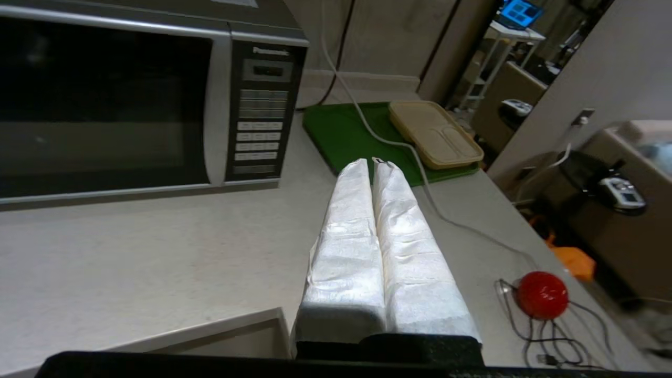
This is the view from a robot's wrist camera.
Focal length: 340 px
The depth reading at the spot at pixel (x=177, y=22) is 354 mm.
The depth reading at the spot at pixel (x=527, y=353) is 505 mm.
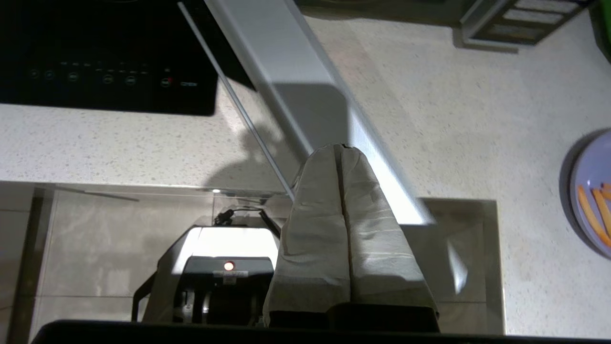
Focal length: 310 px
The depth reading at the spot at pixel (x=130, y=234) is 1085 mm.
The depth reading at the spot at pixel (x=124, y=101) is 407 mm.
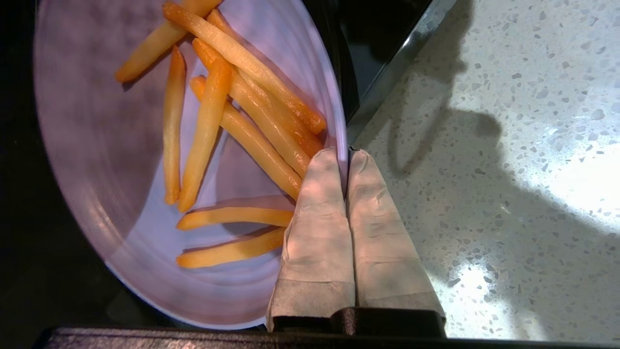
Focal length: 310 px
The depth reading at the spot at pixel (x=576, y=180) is 143 mm.
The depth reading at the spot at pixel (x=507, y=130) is 152 mm.
